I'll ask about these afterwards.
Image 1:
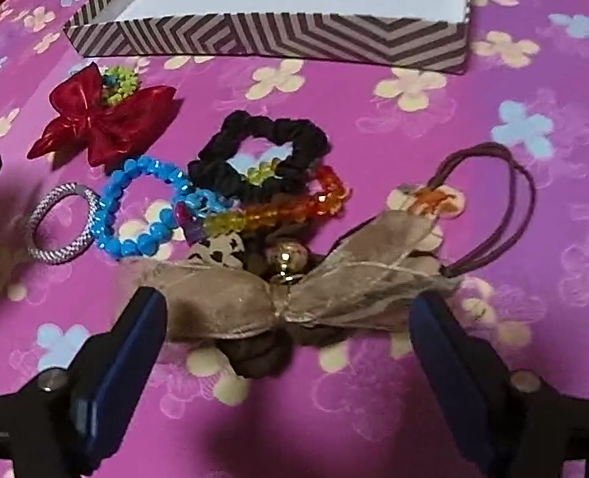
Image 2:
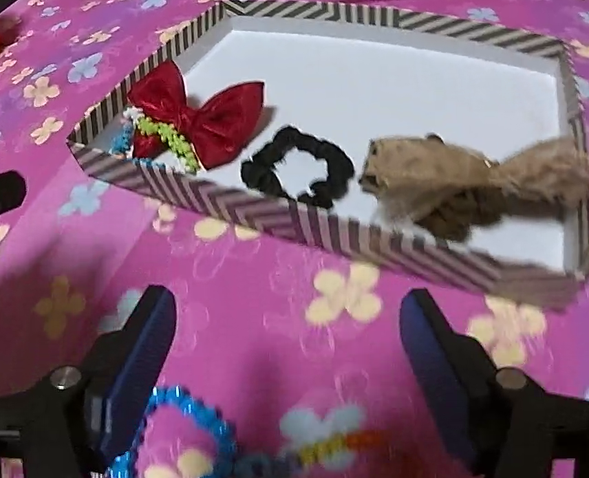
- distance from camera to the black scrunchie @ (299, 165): 26 centimetres
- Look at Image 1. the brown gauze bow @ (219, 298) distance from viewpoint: 13 centimetres
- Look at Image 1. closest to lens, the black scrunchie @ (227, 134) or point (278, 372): Point (278, 372)
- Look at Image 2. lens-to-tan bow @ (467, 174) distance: 19 centimetres
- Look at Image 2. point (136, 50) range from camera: 39 centimetres
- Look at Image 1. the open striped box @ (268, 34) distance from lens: 24 centimetres
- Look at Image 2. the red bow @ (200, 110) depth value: 28 centimetres
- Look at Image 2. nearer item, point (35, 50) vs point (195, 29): Point (195, 29)
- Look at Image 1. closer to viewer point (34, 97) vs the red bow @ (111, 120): The red bow @ (111, 120)
